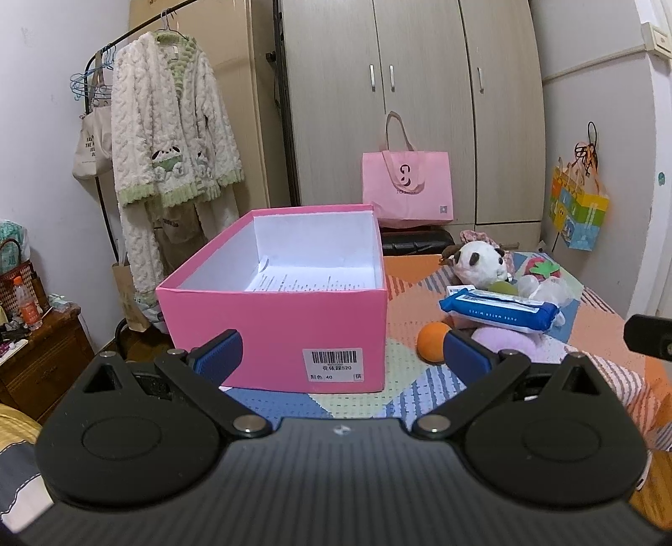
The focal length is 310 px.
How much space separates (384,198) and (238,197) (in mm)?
675

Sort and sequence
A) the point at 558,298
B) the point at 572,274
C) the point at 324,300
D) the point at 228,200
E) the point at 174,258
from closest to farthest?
the point at 324,300, the point at 558,298, the point at 572,274, the point at 228,200, the point at 174,258

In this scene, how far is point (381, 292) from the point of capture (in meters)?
0.23

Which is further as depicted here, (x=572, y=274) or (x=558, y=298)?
(x=572, y=274)

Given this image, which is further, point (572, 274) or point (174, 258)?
point (174, 258)

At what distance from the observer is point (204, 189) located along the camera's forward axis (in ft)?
3.43

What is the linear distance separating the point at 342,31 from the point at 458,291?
1080 mm

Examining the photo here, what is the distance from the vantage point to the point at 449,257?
20.24 inches

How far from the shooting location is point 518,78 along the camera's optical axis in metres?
0.97

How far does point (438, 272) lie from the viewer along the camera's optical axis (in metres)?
0.50

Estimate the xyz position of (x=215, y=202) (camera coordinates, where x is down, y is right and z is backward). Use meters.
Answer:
(-0.241, -0.522, -1.239)

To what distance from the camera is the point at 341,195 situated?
1200mm

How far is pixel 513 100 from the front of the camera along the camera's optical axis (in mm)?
1013

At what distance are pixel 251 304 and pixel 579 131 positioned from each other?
1.23 metres

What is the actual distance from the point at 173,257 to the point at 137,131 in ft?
2.65

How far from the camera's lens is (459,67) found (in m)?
0.99

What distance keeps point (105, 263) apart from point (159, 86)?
3.093 feet

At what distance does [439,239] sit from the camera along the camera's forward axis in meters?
1.05

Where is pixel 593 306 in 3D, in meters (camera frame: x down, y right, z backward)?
(0.070, 0.375, -0.346)

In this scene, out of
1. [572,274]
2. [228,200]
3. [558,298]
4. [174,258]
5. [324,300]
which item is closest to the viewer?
[324,300]

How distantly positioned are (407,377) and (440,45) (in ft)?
3.93

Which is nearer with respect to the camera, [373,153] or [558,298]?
[558,298]

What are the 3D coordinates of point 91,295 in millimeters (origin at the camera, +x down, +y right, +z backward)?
(177, -1196, -1158)
